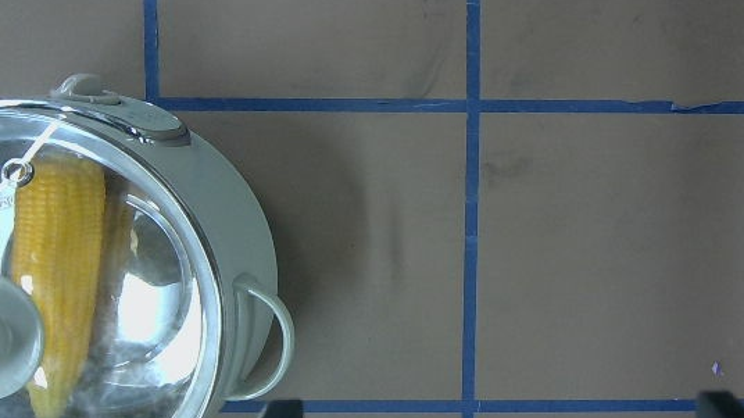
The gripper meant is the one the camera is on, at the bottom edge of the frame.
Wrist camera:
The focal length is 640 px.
Operator: What's the fingertip-to-target distance if the target is the lid, in centimeters?
Robot: 35.9 centimetres.
Operator: How far am I from the corn located at <60, 206>, measured at the fingertips, in centimeters?
Robot: 34.9 centimetres.
